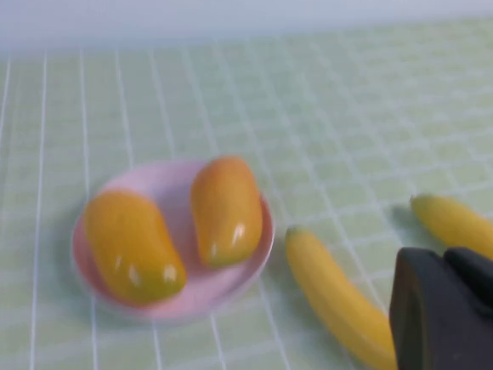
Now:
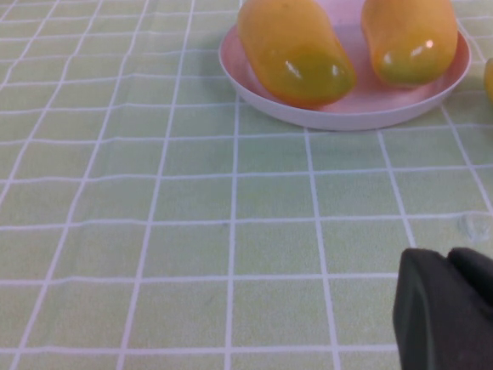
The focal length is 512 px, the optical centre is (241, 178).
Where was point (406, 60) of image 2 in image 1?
[224, 253]
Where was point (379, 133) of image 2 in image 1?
[212, 317]
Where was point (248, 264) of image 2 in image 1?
out of view
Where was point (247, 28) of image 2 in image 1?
[92, 238]
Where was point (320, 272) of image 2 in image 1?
out of view
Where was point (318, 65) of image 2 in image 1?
[154, 278]
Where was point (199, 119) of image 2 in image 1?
[59, 323]
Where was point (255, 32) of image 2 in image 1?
[99, 245]
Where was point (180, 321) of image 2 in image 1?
out of view
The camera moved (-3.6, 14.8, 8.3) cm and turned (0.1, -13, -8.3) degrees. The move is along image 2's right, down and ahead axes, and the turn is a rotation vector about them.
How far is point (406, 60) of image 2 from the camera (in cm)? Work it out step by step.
In image 1: (224, 253)
Lens distortion: small
With the camera's turn undone = (224, 253) rotated by (-0.1, 13, 8.3) degrees = (330, 260)
Shift in y = 260 - 60 = 200 px
Pixels from centre = 260 - 178 = 82 px
Depth = (focal length · move down - pixels from centre · move ahead) / shift = (512 · 14.8 - 82 · 8.3) / 200 = (7577.6 - 680.6) / 200 = 6897 / 200 = 34.5 cm
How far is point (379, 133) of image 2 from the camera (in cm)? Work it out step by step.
In image 1: (212, 317)
Lens distortion: small
With the camera's turn undone = (212, 317) rotated by (-0.1, 13, 8.3) degrees = (308, 322)
Shift in y = 322 - 133 = 189 px
Pixels from centre = 322 - 178 = 144 px
Depth = (focal length · move down - pixels from centre · move ahead) / shift = (512 · 14.8 - 144 · 8.3) / 189 = (7577.6 - 1195.2) / 189 = 6382.4 / 189 = 33.8 cm
